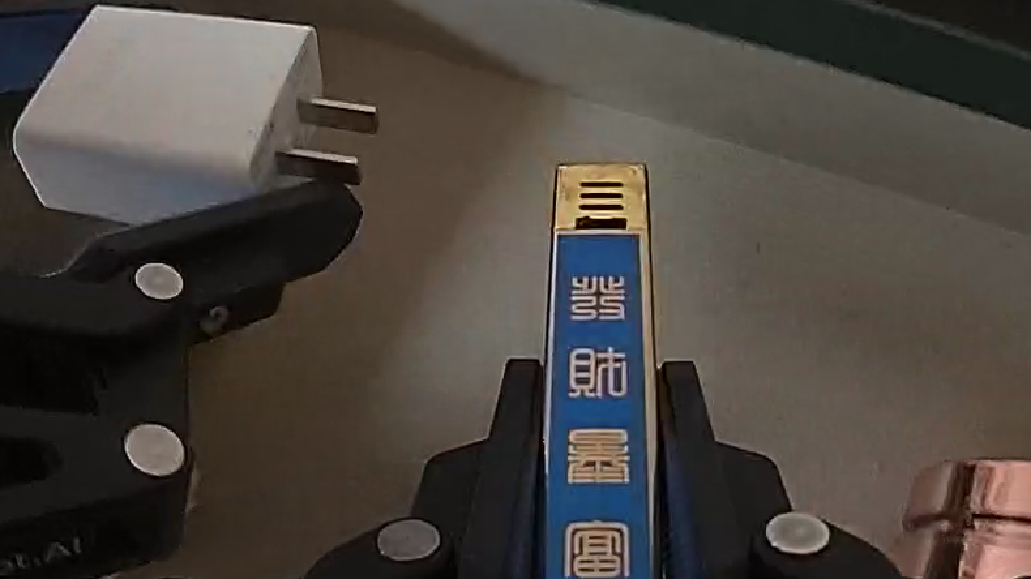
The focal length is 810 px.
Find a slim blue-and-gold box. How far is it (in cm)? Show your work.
Location: (600, 416)
Opposite edges: (544, 422), (658, 419)
Apparent size = sqrt((658 - 544)^2 + (422 - 419)^2) = 114 px
True size ≈ 1.4 cm
Depth = focal length * true size / apparent size = 810 * 1.4 / 114 = 9.9 cm
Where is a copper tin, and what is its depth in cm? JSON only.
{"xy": [1015, 527], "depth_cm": 10.7}
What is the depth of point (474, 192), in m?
0.19
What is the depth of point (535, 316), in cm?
17.7
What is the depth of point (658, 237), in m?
0.18
